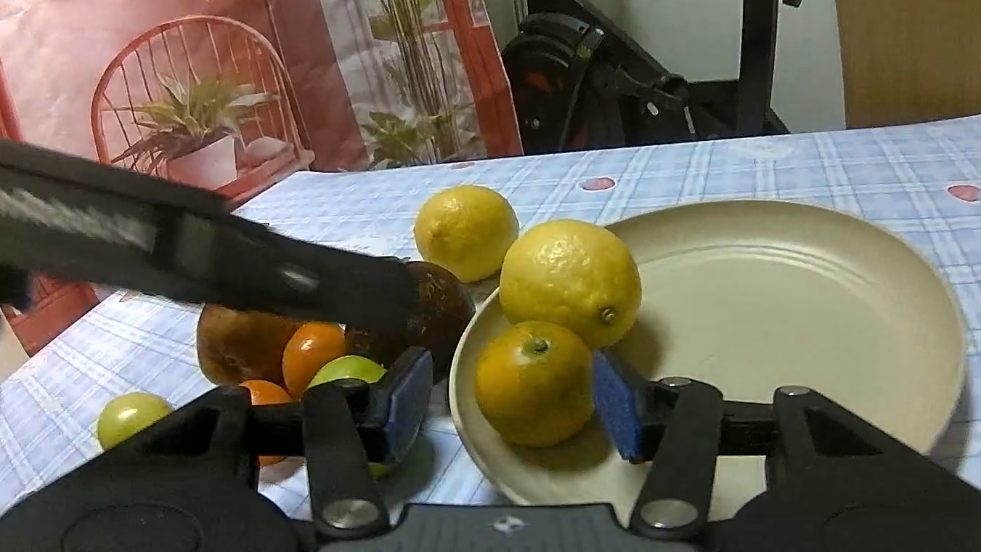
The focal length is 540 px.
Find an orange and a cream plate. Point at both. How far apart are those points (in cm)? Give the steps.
Orange: pixel (531, 382), depth ~ 16.7 cm
Cream plate: pixel (803, 298), depth ~ 20.8 cm
Difference in the image plane ~ 12.2 cm
Depth difference = 20.8 - 16.7 = 4.1 cm
Distance = sqrt(difference in the image plane**2 + depth difference**2) = sqrt(12.2**2 + 4.1**2) = 12.9 cm
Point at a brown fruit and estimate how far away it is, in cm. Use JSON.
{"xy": [439, 298], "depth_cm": 22.3}
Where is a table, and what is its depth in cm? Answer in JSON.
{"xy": [840, 180], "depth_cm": 30.7}
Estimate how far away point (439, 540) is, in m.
0.05
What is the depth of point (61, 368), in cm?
34.4
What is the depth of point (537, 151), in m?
1.43
